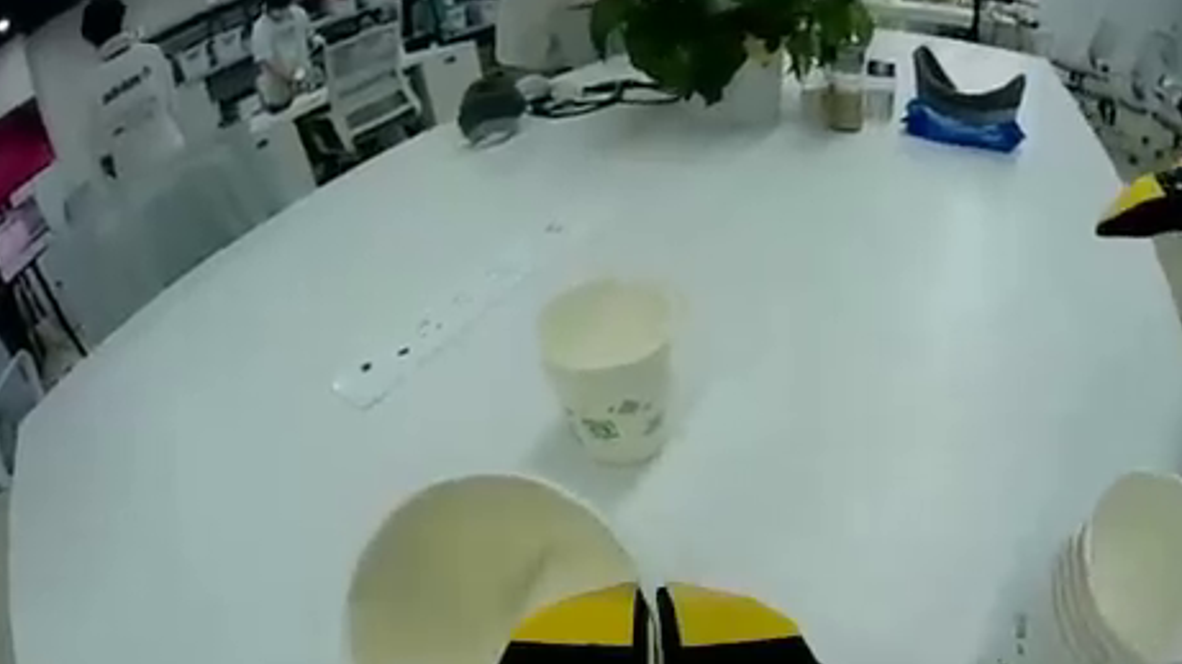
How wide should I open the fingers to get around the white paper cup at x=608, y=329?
0.060 m
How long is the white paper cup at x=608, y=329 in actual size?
0.097 m
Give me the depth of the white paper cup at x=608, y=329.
0.264 m
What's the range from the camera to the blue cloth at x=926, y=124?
0.644 m
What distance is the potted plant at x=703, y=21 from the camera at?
0.582 m
